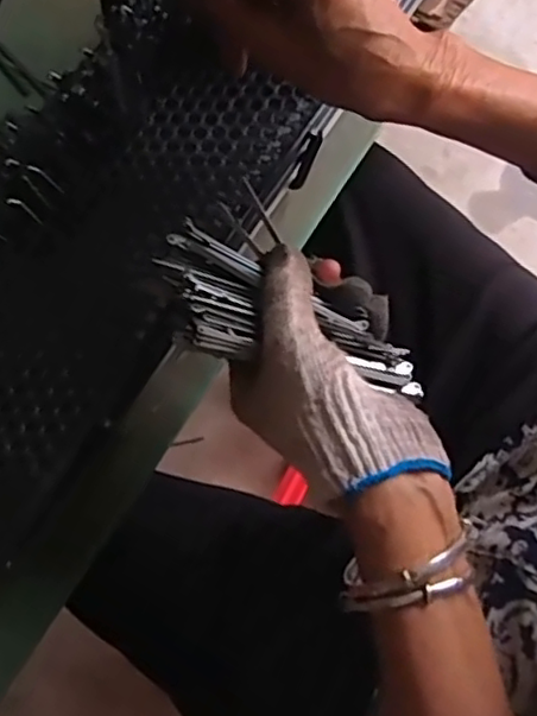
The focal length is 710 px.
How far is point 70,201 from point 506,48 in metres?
1.143

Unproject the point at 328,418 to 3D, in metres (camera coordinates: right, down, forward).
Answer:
(0.025, 0.025, 0.315)

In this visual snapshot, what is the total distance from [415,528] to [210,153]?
24.2cm

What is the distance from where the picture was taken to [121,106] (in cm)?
41.2

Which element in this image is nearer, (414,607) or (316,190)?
(414,607)

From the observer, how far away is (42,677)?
0.930m

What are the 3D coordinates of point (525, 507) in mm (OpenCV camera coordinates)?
(144, 82, 427)

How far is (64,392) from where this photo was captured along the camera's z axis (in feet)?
1.253

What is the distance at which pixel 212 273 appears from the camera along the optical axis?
360 millimetres

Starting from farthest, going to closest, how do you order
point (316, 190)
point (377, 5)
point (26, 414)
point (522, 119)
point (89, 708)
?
point (89, 708) > point (316, 190) > point (26, 414) > point (522, 119) > point (377, 5)

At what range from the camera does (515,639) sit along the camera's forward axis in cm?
38.4

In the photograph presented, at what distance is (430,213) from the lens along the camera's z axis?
602 mm

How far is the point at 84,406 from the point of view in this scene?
0.381 meters

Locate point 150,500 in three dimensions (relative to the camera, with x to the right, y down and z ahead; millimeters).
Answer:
(-88, 102, 538)

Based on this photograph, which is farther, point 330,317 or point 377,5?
point 330,317

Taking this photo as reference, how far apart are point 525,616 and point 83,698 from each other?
0.731 m

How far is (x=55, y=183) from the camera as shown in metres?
0.395

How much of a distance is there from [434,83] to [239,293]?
138 mm

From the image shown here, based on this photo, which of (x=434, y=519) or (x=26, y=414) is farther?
(x=26, y=414)

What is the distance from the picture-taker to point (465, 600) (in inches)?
12.68

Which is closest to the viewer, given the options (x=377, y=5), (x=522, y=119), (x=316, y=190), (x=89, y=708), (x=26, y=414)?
(x=377, y=5)

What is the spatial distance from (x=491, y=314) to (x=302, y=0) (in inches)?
13.43

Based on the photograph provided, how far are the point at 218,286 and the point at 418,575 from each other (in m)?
0.158
